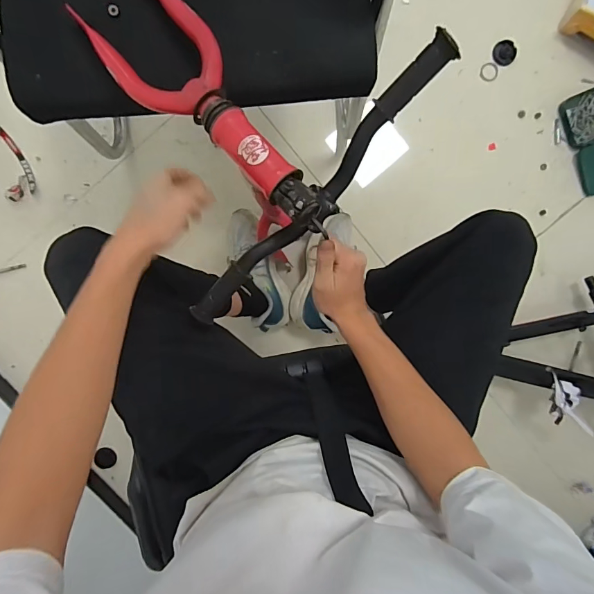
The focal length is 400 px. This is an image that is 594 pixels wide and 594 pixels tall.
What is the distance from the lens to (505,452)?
1.069 m

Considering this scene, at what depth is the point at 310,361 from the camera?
63.3 cm

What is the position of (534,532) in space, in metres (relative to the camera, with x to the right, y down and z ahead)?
(0.187, 0.186, 0.306)

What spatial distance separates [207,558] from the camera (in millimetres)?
291

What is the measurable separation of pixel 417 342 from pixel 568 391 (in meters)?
0.588

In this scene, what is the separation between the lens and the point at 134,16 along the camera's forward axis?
1.665 feet

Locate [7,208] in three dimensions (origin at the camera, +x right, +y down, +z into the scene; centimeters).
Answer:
(-68.8, -20.9, 95.6)

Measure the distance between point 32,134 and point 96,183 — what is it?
0.562 ft

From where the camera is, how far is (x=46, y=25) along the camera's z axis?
49.9 centimetres

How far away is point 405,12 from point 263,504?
3.560 feet

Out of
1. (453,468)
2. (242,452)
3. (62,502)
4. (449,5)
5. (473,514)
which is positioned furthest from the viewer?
(449,5)

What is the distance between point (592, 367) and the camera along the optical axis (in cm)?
103.8

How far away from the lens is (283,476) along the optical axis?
17.58 inches

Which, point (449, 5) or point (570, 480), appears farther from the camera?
point (570, 480)

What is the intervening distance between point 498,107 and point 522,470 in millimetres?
958

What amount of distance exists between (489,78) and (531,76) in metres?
0.103

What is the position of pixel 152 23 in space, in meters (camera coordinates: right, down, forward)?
(-0.181, -0.342, 0.508)

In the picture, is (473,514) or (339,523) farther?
(339,523)

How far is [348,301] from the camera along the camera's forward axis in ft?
1.589

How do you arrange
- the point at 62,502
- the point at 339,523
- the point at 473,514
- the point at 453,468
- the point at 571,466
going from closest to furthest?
1. the point at 62,502
2. the point at 473,514
3. the point at 339,523
4. the point at 453,468
5. the point at 571,466

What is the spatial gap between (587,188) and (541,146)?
0.160 metres

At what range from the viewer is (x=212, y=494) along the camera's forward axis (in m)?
0.461

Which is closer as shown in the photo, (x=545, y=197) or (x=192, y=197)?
(x=192, y=197)
